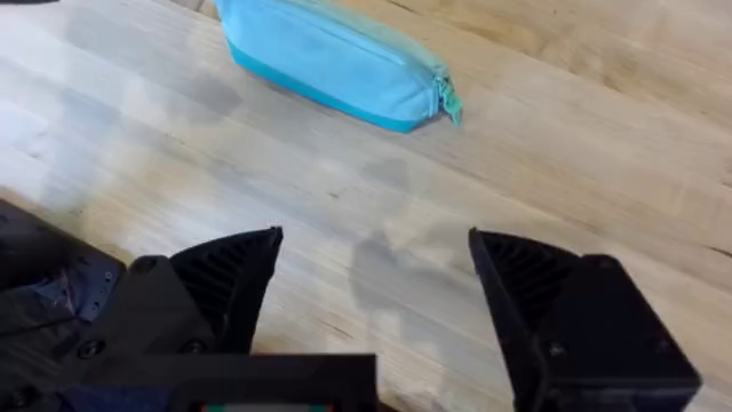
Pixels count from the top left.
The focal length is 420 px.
Q1. Tell me how far into the scene the spot at pixel (478, 293) sits, measured from the camera. In cm, please. No need to be exact.
A1. 42 centimetres

Q2. Tell me how far into the scene the spot at pixel (368, 22) sits, measured from the camera. In cm, please. No need to be exact.
A2. 37 centimetres

Q3. Tell me how far into the scene the spot at pixel (239, 128) sits, measured from the camera. In cm, please. No need to be exact.
A3. 46 centimetres

Q4. Tell me how far into the scene the spot at pixel (76, 238) sits, measured from the camera. In cm, please. No need to be exact.
A4. 47 centimetres

Q5. Tell me how far into the scene the spot at pixel (633, 42) sits, measured from the camera. In cm, please. No need to be exact.
A5. 41 centimetres

Q6. Tell me how far into the scene the spot at pixel (453, 140) sits, measured from the camera. In cm, please. No need to be exact.
A6. 43 centimetres

Q7. Depth of the spot at pixel (270, 172) from the viewer (cm)? No need to be exact.
A7. 45 centimetres

